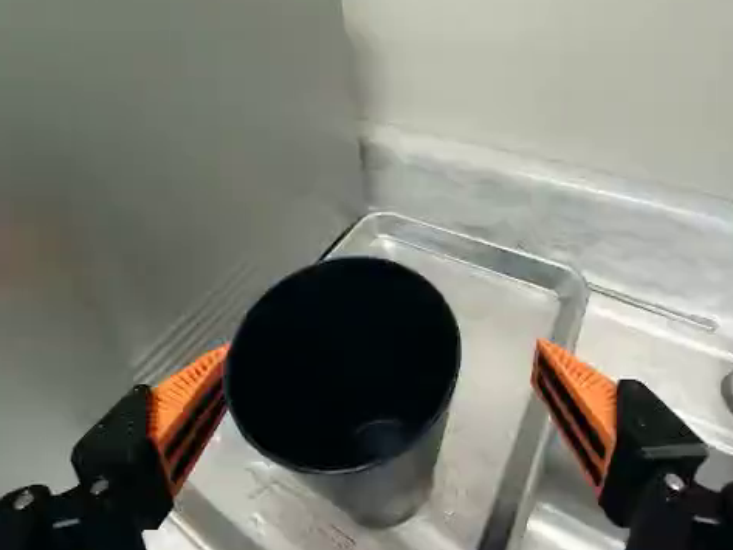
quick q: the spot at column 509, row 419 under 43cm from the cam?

yes

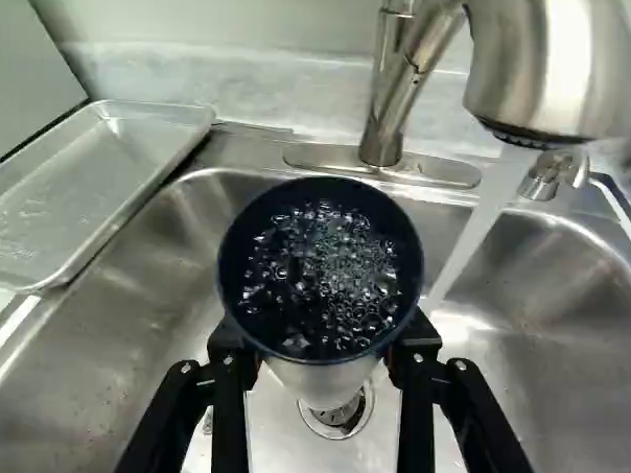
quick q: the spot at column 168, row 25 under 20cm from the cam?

no

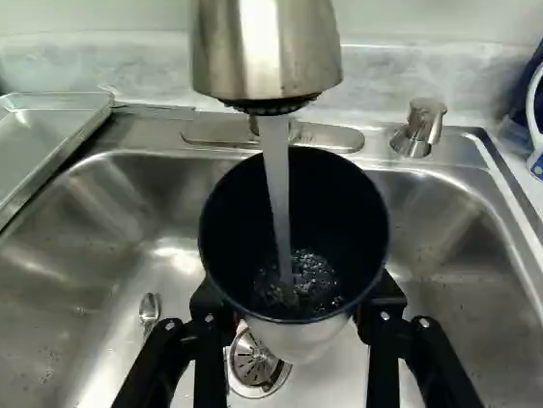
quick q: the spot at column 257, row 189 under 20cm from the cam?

yes

